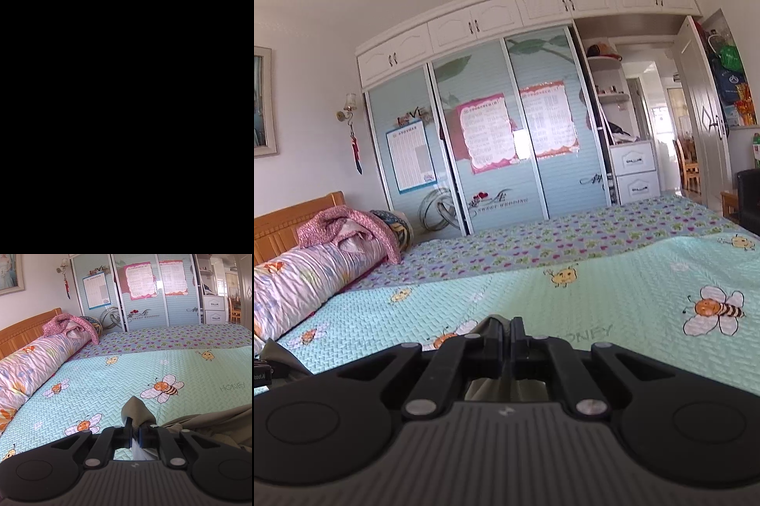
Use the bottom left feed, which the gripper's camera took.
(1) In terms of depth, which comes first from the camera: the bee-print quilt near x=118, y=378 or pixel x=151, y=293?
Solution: The bee-print quilt near x=118, y=378
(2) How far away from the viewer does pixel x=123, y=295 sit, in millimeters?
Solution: 2077 mm
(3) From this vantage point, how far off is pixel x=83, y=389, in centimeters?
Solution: 67.8 cm
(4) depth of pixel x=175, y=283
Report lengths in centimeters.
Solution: 179.5 cm
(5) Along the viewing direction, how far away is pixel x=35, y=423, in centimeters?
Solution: 52.6 cm
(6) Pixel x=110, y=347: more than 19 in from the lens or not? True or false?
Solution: True
